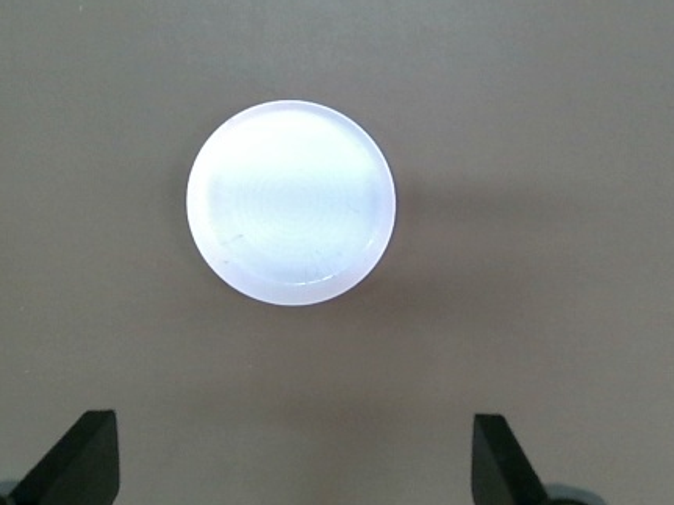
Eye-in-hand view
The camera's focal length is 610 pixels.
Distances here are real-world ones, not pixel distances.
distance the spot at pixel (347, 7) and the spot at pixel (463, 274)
Roughly 262 mm in a straight line.
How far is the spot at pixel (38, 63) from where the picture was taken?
The depth is 523 mm.
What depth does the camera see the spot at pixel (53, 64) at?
Close to 524 mm.
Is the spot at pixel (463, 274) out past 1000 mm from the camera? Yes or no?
No.
